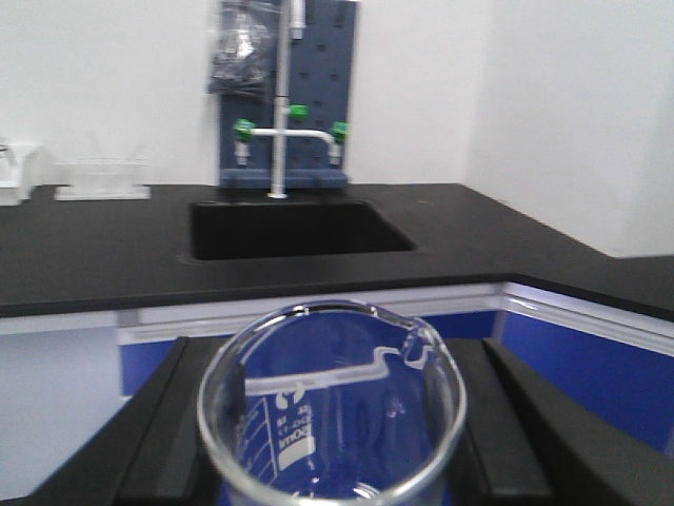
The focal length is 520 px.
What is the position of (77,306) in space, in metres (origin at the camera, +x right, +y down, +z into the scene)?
(-0.423, 0.117, 0.859)

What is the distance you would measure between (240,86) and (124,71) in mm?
310

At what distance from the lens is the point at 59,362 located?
36.22 inches

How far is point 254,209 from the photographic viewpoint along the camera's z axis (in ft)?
4.728

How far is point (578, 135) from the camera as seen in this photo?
1301mm

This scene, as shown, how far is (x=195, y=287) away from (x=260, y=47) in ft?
2.572

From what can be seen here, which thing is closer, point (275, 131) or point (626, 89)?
point (626, 89)

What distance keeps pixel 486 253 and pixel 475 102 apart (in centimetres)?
73.4

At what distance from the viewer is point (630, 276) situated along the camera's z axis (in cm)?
111.4

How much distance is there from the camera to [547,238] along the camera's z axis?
4.306 feet

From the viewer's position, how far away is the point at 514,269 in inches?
43.74

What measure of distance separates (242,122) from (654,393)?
1052 millimetres

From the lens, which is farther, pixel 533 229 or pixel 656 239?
pixel 533 229

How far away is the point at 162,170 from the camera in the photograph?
61.00 inches

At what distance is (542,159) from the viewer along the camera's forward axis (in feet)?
4.683

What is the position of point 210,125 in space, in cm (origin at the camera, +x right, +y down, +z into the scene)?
(-37.2, -31.9, 154.0)

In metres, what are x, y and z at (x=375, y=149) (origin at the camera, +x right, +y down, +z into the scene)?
(0.125, -0.278, 1.701)

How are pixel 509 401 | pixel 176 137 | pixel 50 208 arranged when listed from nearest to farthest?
pixel 509 401 → pixel 50 208 → pixel 176 137

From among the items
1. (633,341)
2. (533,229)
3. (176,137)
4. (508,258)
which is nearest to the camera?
(633,341)

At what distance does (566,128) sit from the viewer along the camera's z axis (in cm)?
134.0

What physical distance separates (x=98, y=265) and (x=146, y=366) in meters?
0.212

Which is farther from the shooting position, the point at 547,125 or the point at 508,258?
the point at 547,125

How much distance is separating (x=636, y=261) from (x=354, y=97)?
2.937 ft
